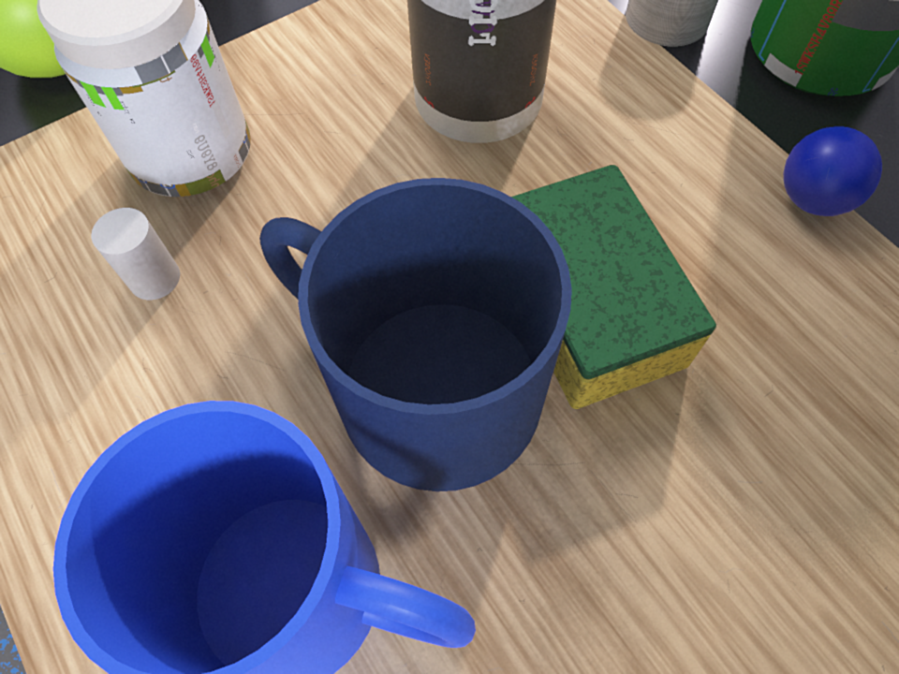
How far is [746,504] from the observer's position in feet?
0.916

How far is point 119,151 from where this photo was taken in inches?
12.71

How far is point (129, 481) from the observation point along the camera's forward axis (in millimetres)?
199

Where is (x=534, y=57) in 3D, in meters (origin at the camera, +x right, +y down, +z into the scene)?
(0.039, -0.128, 0.326)

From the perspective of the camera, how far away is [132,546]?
21.1 cm

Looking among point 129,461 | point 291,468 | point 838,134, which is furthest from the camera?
point 838,134

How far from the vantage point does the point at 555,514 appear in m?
0.278

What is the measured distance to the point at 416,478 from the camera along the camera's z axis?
26.9cm

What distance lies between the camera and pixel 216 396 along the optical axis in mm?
302

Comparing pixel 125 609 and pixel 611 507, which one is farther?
pixel 611 507

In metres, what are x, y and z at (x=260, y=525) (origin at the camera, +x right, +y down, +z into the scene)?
(-0.072, 0.072, 0.274)

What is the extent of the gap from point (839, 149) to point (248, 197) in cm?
27.0

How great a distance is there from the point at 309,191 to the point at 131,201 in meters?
0.087

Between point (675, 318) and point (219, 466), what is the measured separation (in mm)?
173

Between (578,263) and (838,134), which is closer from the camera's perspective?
(578,263)

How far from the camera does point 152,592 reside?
0.731 ft

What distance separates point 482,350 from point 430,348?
0.023 metres

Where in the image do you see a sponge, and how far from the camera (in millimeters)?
[617,289], 279 millimeters
